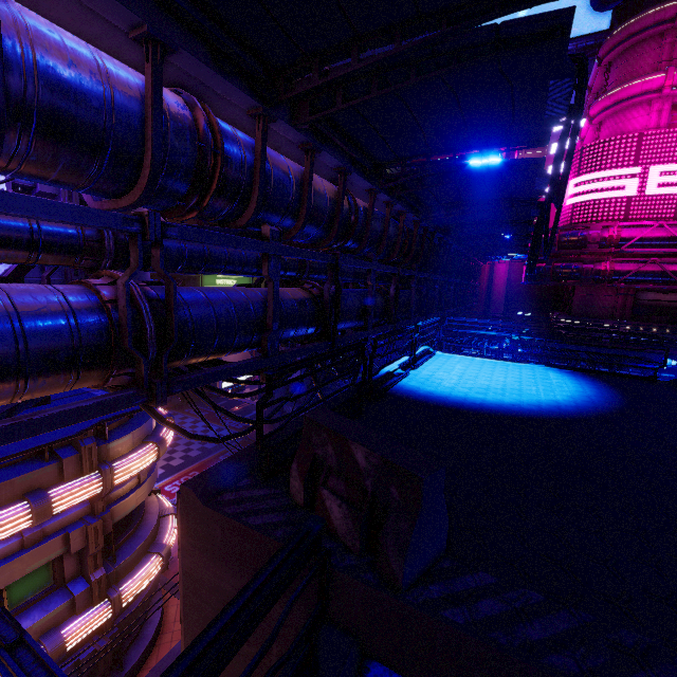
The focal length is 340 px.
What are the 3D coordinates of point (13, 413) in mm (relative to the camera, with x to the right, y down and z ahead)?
(-4163, 954, 4332)

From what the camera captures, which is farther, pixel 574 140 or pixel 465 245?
pixel 465 245

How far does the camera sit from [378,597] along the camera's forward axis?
99.2 inches

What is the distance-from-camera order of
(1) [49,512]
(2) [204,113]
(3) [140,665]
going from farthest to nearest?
(3) [140,665], (1) [49,512], (2) [204,113]

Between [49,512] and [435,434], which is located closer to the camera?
[435,434]

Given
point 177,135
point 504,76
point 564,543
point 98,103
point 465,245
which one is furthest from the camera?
point 465,245

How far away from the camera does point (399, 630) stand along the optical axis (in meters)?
2.47

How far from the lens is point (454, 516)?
3369 mm

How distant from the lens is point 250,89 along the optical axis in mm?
5246

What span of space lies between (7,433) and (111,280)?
2.14 m

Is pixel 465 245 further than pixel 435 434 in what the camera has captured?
Yes

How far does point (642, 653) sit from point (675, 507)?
2325 millimetres

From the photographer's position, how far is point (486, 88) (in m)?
5.71

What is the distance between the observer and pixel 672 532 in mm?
3297

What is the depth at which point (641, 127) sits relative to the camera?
26.8 meters

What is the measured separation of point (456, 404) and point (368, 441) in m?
4.21

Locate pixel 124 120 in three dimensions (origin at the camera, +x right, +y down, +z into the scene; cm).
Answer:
(-254, -259, 402)

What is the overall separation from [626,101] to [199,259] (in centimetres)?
3709

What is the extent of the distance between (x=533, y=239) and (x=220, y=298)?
1419cm

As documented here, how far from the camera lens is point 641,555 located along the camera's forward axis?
2.98 metres

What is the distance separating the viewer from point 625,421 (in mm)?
6168

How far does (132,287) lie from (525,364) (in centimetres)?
1062

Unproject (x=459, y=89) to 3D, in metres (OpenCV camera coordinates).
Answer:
(2.08, -4.27, 5.80)
